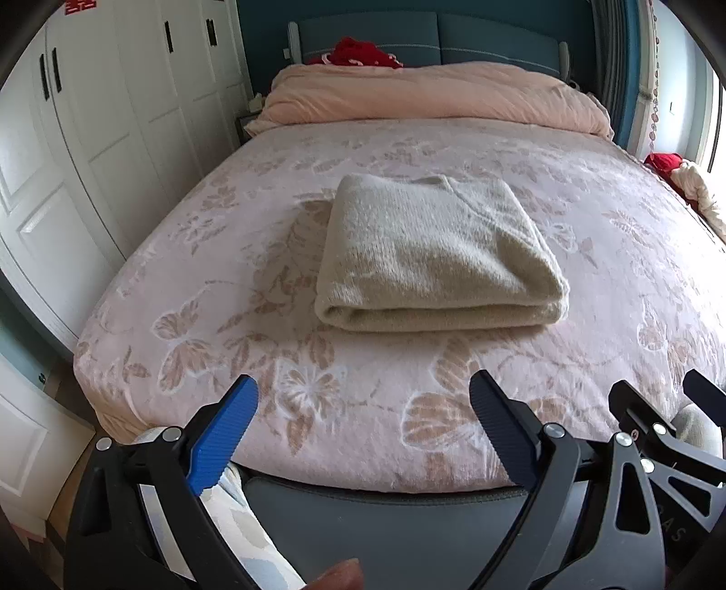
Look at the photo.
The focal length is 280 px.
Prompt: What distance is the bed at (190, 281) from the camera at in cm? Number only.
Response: 33.1

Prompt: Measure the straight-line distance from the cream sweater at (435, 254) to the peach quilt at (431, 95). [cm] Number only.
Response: 92.3

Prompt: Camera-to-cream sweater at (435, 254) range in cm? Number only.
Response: 22.9

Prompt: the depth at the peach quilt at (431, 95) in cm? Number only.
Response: 80.8

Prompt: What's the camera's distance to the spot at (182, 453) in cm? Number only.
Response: 6.0

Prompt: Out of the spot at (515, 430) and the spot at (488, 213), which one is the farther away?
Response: spot at (488, 213)

